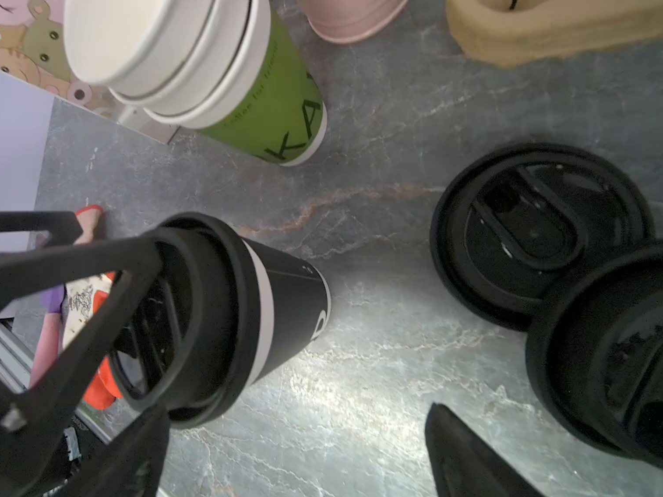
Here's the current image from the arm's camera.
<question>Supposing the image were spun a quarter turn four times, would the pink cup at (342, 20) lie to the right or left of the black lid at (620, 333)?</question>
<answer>Left</answer>
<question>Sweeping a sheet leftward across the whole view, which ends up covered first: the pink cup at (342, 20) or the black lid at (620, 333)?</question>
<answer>The black lid</answer>
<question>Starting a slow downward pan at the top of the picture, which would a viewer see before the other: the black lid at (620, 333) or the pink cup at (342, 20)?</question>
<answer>The pink cup</answer>
